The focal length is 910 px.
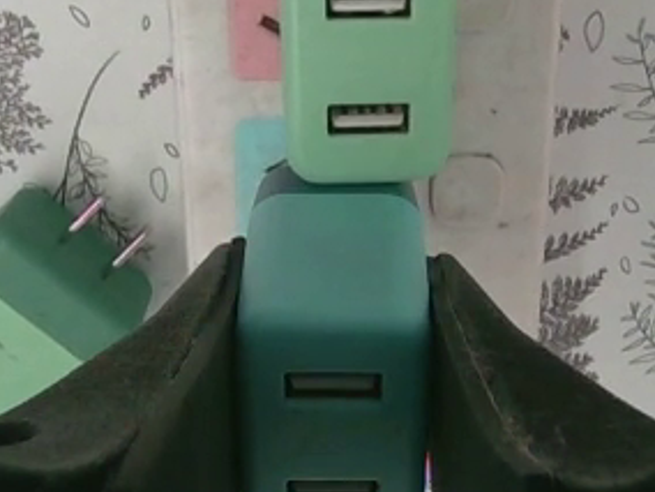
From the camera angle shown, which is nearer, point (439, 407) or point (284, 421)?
point (439, 407)

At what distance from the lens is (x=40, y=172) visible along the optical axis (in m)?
0.219

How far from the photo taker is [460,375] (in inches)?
3.74

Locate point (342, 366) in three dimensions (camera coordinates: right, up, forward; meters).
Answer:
(0.002, -0.015, 0.118)

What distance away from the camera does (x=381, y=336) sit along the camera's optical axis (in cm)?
11.6

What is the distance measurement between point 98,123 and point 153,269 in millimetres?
40

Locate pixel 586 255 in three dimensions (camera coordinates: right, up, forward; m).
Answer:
(0.067, -0.002, 0.233)

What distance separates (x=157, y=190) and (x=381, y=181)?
0.314 feet

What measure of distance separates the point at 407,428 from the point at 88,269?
4.49 inches

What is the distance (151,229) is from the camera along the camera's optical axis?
22.6 centimetres

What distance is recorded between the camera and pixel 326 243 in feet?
0.425

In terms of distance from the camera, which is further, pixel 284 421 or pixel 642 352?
pixel 642 352

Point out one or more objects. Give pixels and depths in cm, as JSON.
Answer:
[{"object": "teal plug", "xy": [335, 366], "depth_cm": 11.8}]

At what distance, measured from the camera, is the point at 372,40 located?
5.08 inches

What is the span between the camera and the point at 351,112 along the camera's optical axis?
0.135 metres

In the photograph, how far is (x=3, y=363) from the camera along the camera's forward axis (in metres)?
0.210

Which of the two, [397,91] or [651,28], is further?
[651,28]

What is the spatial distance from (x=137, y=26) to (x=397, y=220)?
10.0cm
